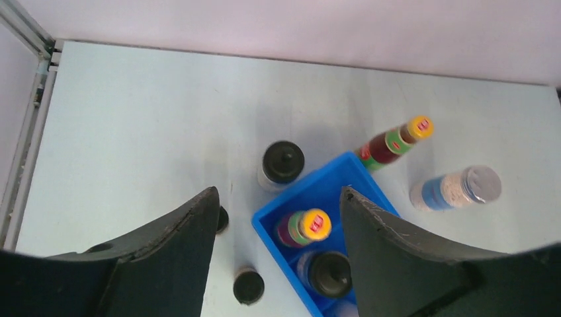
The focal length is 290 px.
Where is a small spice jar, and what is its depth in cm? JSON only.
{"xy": [466, 187], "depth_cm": 42.1}
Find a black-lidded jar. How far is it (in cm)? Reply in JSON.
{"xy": [281, 168], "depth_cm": 41.4}
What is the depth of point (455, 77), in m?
0.66
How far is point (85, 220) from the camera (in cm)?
45.1
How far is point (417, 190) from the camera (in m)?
0.54
